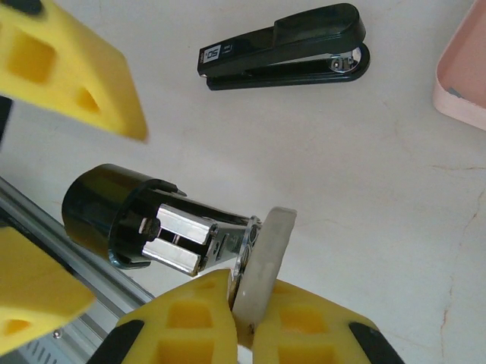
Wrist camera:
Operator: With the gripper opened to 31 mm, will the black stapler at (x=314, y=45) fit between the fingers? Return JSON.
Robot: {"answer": false}
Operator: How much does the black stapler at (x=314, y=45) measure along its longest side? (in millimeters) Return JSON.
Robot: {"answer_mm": 144}
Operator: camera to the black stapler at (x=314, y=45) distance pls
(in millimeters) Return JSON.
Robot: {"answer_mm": 222}
